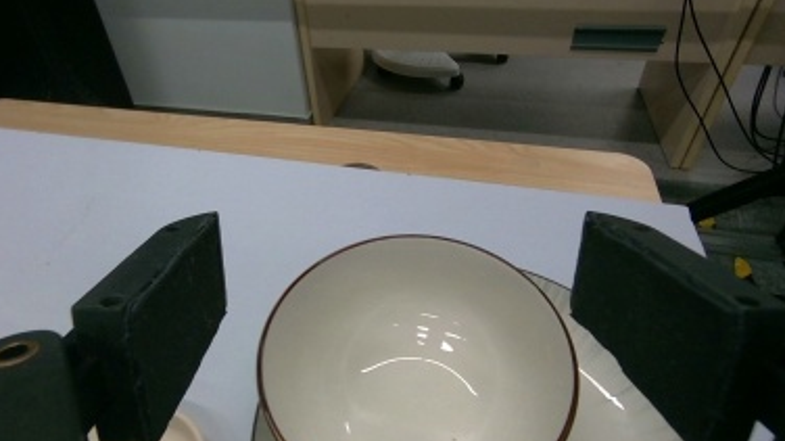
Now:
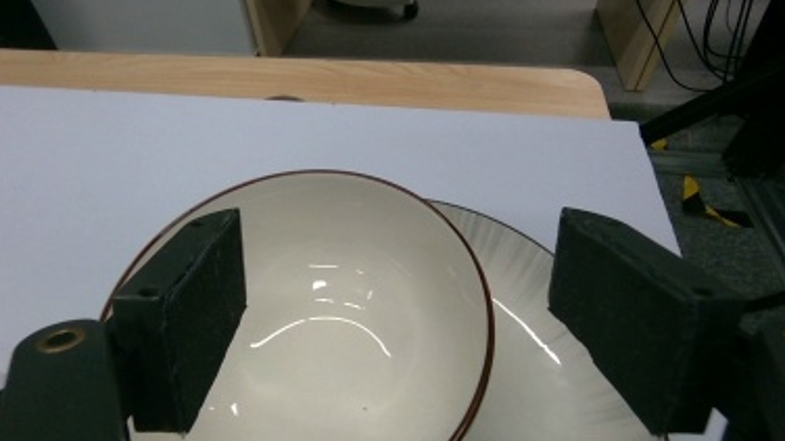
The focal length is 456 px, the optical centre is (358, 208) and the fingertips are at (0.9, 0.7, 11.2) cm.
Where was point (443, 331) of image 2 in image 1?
[528, 375]
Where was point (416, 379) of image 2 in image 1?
[499, 417]
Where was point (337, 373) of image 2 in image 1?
[426, 407]
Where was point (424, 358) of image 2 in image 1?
[509, 398]
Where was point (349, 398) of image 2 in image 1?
[440, 429]
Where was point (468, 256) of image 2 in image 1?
[553, 312]
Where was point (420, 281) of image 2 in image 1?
[505, 332]
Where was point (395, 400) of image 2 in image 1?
[481, 434]
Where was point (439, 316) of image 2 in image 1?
[524, 362]
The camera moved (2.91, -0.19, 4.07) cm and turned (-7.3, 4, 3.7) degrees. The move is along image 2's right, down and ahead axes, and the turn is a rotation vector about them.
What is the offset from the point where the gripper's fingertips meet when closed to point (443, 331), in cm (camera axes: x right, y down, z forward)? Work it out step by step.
Same point in image 1: (528, 375)
Lens distortion: small
With the camera's turn undone = (528, 375) rotated by (7.3, -4, -3.7) degrees = (495, 299)
Disparity in x = 495 − 443 = 52 px
Pixels from centre = 495 − 358 = 137 px
Depth = (focal length × move right − pixels from centre × move ahead) / disparity = (456 × 2.91 − 137 × 4.07) / 52 = (1326.96 − 557.59) / 52 = 769.37 / 52 = 14.8 cm
Right of the camera = (x − centre x) × depth / focal length = (443 − 358) × 14.8 / 456 = 2.8 cm
Down from the camera = (y − centre y) × depth / focal length = (331 − 208) × 14.8 / 456 = 4.0 cm
From the fingertips = (right, down, depth) − fingertips = (2.8, 4.0, 14.8) − (0.9, 0.7, 11.2) = (1.9, 3.3, 3.6) cm
Between the fingers? no
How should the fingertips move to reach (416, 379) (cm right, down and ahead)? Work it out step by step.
Same point in image 1: (499, 417)
Lens distortion: small
With the camera's turn undone = (499, 417) rotated by (7.3, -4, -3.7) degrees = (470, 339)
Disparity in x = 470 − 416 = 54 px
Pixels from centre = 470 − 358 = 112 px
Depth = (focal length × move right − pixels from centre × move ahead) / disparity = (456 × 2.91 − 112 × 4.07) / 54 = (1326.96 − 455.84) / 54 = 871.12 / 54 = 16.1 cm
Right of the camera = (x − centre x) × depth / focal length = (416 − 358) × 16.1 / 456 = 2.0 cm
Down from the camera = (y − centre y) × depth / focal length = (379 − 208) × 16.1 / 456 = 6.0 cm
From the fingertips = (right, down, depth) − fingertips = (2.0, 6.0, 16.1) − (0.9, 0.7, 11.2) = (1.1, 5.3, 4.9) cm
Between the fingers? no
